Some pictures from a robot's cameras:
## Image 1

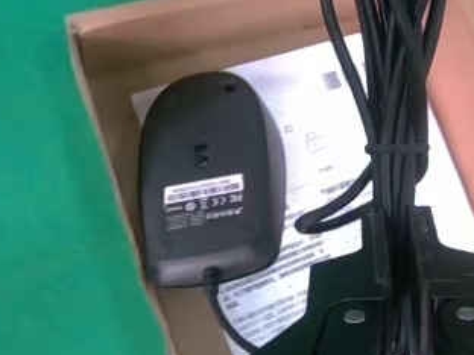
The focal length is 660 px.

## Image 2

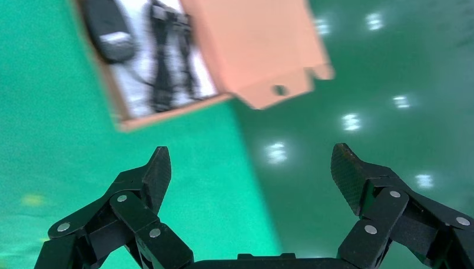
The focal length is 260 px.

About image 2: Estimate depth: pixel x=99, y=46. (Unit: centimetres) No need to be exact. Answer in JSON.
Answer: {"value_cm": 38}
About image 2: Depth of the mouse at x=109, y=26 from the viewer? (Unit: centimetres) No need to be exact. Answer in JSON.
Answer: {"value_cm": 38}
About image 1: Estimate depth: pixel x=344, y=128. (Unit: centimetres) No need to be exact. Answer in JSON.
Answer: {"value_cm": 34}
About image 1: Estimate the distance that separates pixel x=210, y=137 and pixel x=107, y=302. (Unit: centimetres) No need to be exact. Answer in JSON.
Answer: {"value_cm": 9}
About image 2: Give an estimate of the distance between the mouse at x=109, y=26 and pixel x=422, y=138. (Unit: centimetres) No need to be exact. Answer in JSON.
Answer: {"value_cm": 78}
